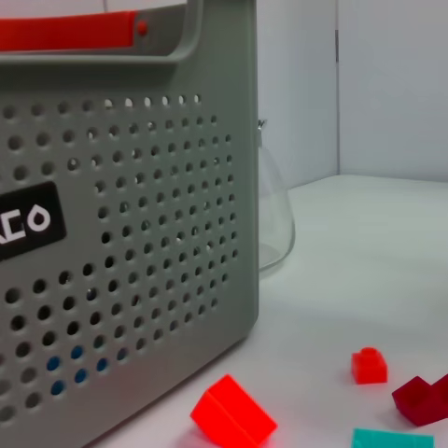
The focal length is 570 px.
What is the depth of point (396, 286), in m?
0.414
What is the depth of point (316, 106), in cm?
78.8
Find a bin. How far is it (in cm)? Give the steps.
Position in the image: (140, 233)
Opposite edges: (129, 52), (129, 416)
Span in pixels = 416 - 52 = 364 px
Physical span: about 15.4 cm
Depth = focal length * physical span / span in pixels = 570 * 15.4 / 364 = 24.1 cm
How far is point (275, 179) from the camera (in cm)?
45.7
